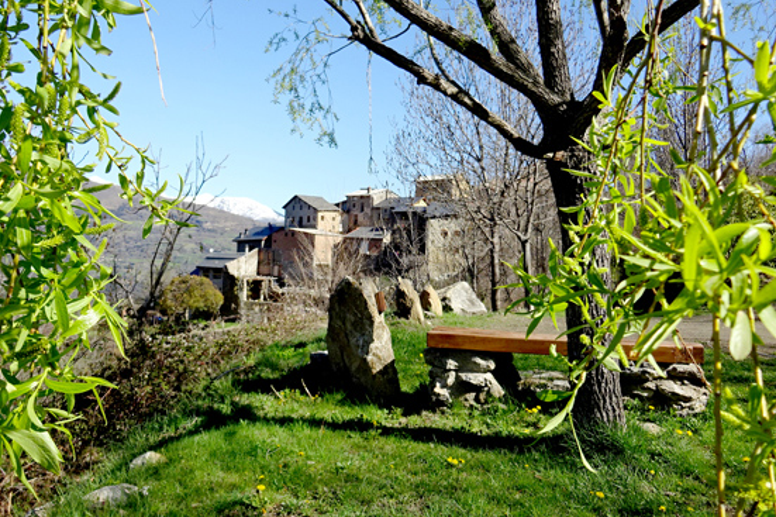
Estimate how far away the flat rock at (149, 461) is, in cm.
425.0
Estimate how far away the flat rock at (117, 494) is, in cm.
360.0
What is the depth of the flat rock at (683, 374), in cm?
509.8
